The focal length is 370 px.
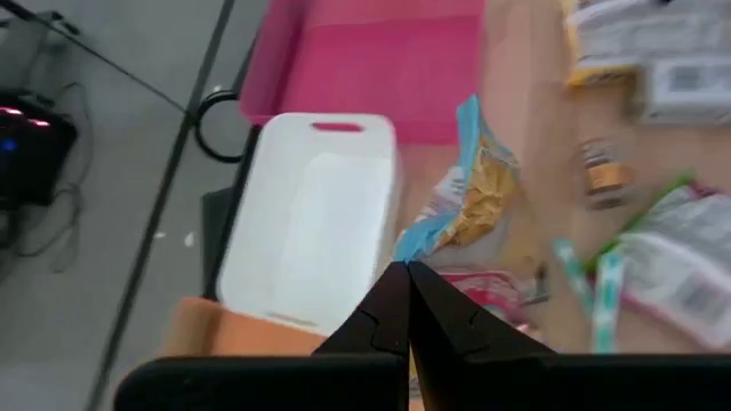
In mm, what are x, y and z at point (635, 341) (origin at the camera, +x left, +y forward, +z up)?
(-215, 294, -107)

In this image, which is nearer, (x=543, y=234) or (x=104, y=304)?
(x=543, y=234)

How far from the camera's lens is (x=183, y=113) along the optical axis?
69.26 inches

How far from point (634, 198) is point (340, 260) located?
28.0 cm

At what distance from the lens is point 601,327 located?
0.940 ft

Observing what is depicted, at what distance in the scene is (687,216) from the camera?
278mm

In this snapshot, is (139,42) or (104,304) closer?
(104,304)

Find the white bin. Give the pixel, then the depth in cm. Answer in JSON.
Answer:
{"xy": [314, 223], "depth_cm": 41.4}

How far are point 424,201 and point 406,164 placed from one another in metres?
0.05

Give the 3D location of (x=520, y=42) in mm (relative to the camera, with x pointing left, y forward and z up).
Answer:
(-165, 398, 180)

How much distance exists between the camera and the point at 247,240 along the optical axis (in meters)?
0.36

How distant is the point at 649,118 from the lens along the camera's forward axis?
321 mm

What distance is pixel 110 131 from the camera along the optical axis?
1896 mm

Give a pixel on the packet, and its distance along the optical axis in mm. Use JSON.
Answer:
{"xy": [474, 194], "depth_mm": 117}

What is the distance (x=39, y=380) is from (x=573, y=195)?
86.44 inches

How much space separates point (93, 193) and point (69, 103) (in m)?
0.67

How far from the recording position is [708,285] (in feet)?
0.84

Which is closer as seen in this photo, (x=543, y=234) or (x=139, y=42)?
(x=543, y=234)

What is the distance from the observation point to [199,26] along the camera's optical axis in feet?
6.22
